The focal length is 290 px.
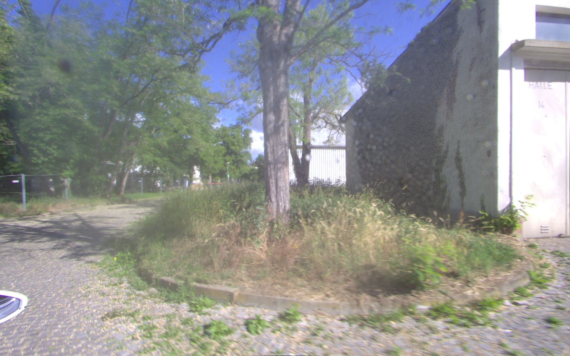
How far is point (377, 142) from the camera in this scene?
10895 mm

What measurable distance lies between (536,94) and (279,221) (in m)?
6.14

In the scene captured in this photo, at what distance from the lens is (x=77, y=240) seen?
8.15 metres

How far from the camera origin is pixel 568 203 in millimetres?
6326

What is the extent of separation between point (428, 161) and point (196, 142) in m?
34.3

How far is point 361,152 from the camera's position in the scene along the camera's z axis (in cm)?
1320

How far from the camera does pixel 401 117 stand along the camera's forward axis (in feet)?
32.4

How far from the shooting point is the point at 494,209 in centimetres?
617

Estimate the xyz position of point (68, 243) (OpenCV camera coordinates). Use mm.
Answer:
(-5690, 1524, 7657)

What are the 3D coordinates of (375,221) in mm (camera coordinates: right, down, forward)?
(1524, 611, 4904)

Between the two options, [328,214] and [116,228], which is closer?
[328,214]

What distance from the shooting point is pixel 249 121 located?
1251 centimetres

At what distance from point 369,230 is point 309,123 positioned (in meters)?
10.6

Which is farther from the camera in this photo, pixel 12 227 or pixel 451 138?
pixel 12 227

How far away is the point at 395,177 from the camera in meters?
9.86

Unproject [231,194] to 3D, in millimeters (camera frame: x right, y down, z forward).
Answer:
(-1534, 304, 8313)

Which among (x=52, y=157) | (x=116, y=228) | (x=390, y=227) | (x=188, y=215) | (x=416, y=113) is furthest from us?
(x=52, y=157)

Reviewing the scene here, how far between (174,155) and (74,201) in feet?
54.7

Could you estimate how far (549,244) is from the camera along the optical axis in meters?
5.96

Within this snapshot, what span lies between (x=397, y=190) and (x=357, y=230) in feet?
19.8

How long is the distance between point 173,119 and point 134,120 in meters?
3.62

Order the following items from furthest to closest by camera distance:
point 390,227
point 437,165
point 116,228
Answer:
point 116,228
point 437,165
point 390,227

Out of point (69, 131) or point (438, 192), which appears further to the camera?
point (69, 131)
